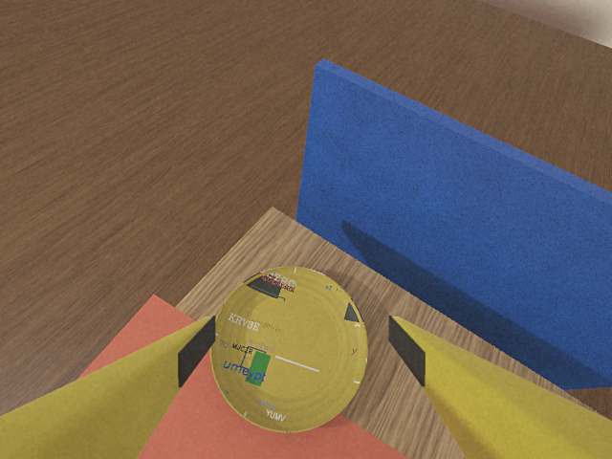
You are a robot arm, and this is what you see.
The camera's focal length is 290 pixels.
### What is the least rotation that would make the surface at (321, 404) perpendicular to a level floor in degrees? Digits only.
65

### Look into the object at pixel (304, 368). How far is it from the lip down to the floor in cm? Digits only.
2.0

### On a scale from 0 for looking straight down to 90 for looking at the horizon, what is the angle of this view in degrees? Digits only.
32

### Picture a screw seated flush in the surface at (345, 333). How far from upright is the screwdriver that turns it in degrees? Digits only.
21

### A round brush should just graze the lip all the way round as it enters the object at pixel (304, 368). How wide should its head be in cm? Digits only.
18.2

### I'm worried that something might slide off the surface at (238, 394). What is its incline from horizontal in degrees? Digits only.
29

